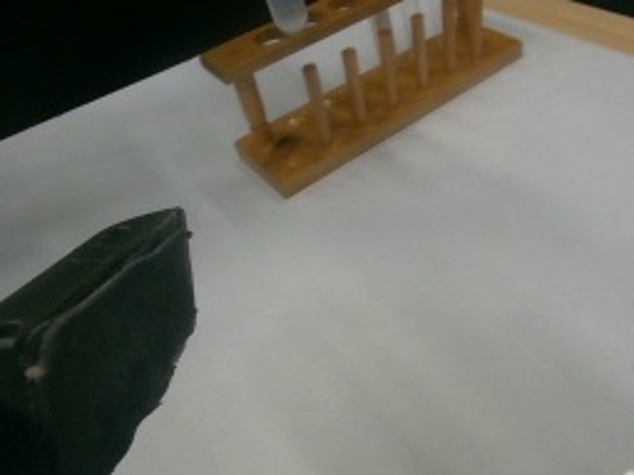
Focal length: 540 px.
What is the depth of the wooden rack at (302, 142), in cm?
41.0
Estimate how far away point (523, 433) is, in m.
0.230
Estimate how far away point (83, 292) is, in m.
0.064
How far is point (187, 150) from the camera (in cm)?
41.6
